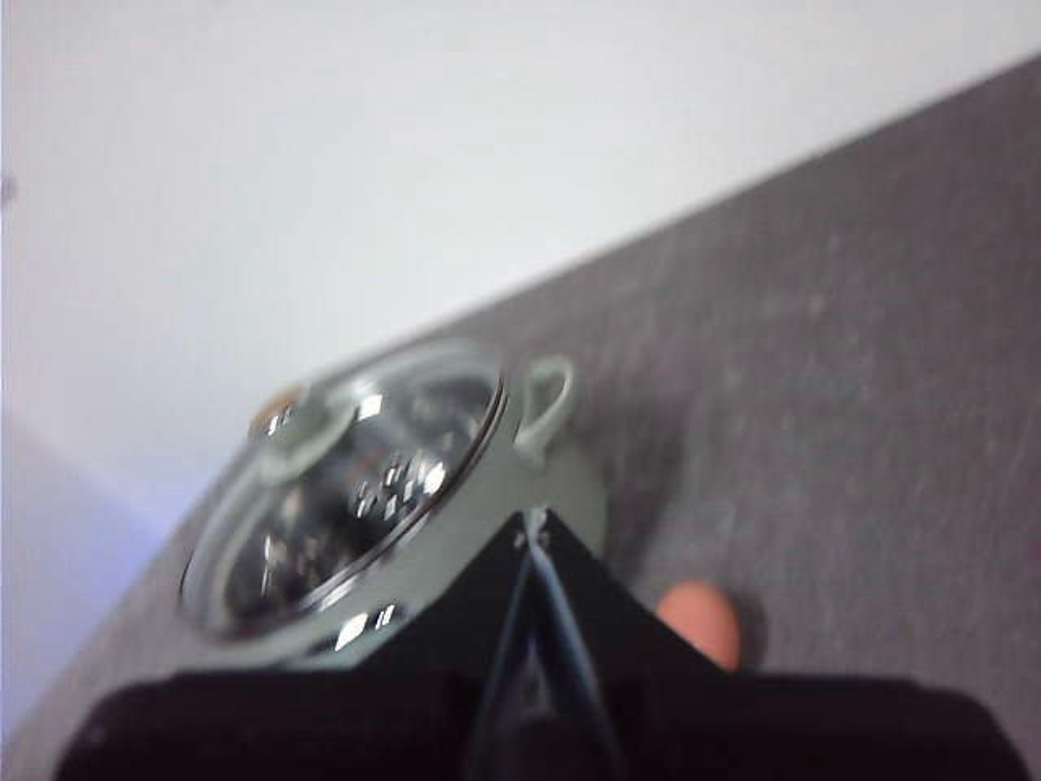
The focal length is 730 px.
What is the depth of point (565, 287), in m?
0.82
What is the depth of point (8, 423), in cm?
131.0
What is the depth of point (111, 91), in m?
0.87
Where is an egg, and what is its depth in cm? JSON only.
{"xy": [705, 623], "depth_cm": 34.4}
